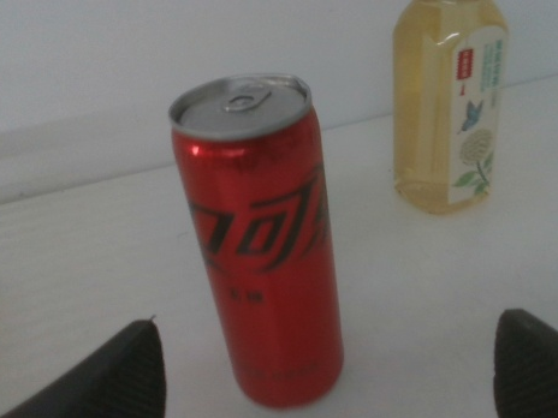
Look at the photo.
the red can at (x=244, y=120) how wide
Roughly is fine. Write numbers in words.
fifty-one millimetres

I want to know how far the bottle at (x=450, y=31) is from the camera. Roughly is fine. Write numbers in words.
three hundred eight millimetres

